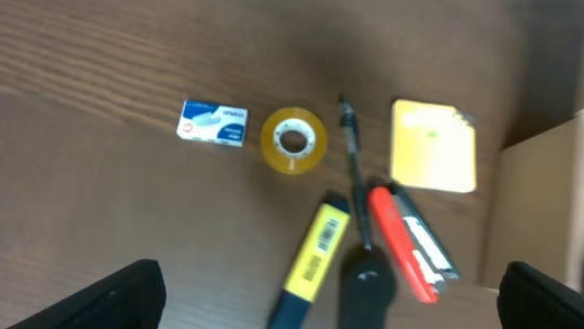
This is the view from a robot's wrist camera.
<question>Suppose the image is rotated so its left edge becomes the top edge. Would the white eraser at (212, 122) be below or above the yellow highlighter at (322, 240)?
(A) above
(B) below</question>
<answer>A</answer>
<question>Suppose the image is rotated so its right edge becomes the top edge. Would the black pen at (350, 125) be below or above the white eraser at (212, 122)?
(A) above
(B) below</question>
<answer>A</answer>
